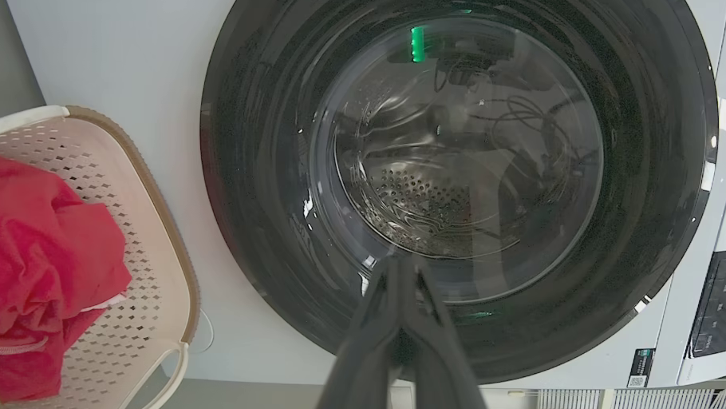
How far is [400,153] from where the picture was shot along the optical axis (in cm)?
40.2

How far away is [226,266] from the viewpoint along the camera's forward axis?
0.482 metres

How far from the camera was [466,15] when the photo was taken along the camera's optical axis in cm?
31.0

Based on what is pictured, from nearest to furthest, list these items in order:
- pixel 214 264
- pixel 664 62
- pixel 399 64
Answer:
pixel 664 62 → pixel 399 64 → pixel 214 264

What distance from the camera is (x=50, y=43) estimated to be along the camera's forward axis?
411 mm

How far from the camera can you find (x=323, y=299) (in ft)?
1.383

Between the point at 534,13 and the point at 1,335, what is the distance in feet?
1.582

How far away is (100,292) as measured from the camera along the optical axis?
0.409 metres

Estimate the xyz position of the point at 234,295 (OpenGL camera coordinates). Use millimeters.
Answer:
(-155, -111, -498)

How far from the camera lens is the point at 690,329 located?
0.371m

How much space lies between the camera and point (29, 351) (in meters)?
0.348

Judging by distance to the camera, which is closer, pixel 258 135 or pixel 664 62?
pixel 664 62

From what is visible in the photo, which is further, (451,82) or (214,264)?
(214,264)

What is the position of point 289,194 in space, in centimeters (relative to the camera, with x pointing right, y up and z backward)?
(-7.0, 0.9, -39.2)

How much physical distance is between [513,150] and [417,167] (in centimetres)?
9.8

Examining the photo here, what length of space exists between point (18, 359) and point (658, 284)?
57.0cm

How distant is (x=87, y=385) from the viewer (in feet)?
1.378

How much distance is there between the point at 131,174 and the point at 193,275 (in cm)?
13.7

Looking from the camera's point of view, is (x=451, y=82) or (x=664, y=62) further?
(x=451, y=82)

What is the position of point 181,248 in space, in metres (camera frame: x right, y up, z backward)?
(-0.207, -0.051, -0.476)

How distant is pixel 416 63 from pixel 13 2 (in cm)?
40.4

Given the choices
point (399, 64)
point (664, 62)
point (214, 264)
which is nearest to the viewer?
point (664, 62)

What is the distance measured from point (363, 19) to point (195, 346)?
1.549 feet
